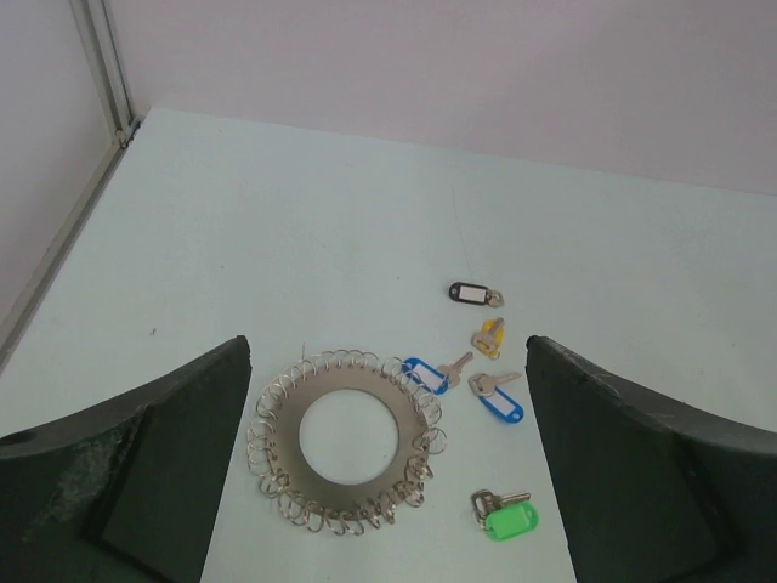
If this image were displayed mirrored, would the green tag @ (516, 519) show up on the right or left half?
left
Would the green tag @ (516, 519) appear on the right or left if this photo were shown unmirrored?
right
Rejecting the object shown lower in the frame, which of the green tag @ (516, 519) or the blue tag @ (435, 381) would be chosen?
the blue tag
